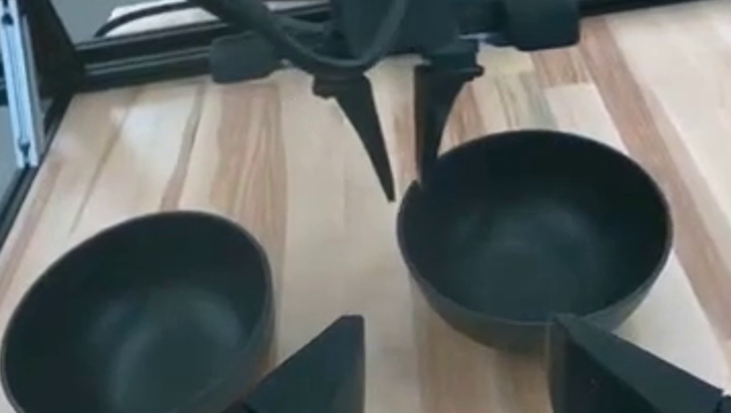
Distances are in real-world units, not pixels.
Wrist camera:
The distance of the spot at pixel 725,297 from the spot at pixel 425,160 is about 8.1 inches.
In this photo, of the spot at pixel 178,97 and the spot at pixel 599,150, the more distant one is the spot at pixel 178,97.
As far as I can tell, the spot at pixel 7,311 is 19.0 inches from the camera.
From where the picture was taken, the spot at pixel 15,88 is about 24.0 inches away.
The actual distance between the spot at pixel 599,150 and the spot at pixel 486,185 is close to 2.8 inches.
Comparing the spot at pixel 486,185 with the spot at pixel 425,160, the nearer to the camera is the spot at pixel 425,160.
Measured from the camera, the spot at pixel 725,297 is 15.5 inches away.
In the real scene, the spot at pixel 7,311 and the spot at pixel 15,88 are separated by 9.0 inches, point to point.
